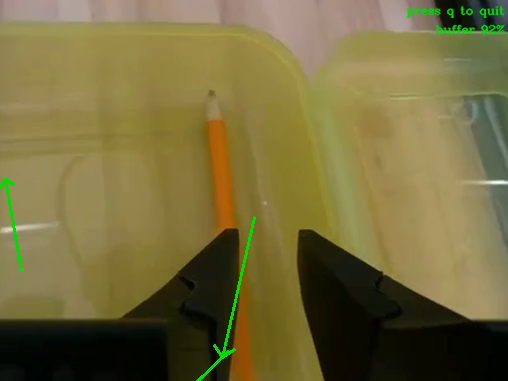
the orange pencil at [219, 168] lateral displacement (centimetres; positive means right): -1.8
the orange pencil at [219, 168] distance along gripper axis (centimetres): 3.9
